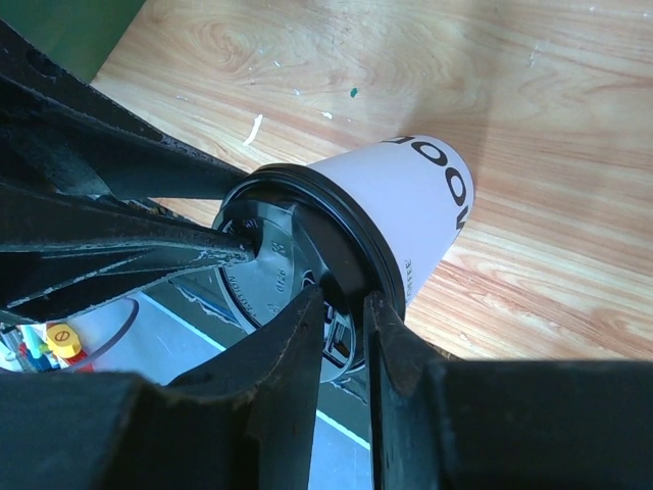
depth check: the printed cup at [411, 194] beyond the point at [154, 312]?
nope
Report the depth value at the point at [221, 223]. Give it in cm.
About 17.4 cm.
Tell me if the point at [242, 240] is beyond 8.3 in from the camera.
nope
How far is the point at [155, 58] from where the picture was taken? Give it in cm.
Its depth is about 35.0 cm.
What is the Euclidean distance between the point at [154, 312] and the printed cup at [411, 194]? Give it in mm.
My estimate is 488 mm.
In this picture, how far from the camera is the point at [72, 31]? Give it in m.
It's about 0.326 m away.
